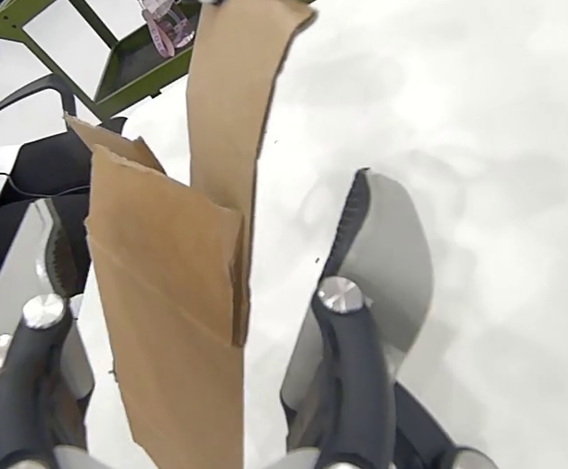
Checking: how far is the point at (445, 235) from my camera right now? 30.5 cm
Depth estimate for the point at (531, 299), please. 26.3 cm
The point at (311, 110) from the point at (486, 316), distance? 25.0 cm
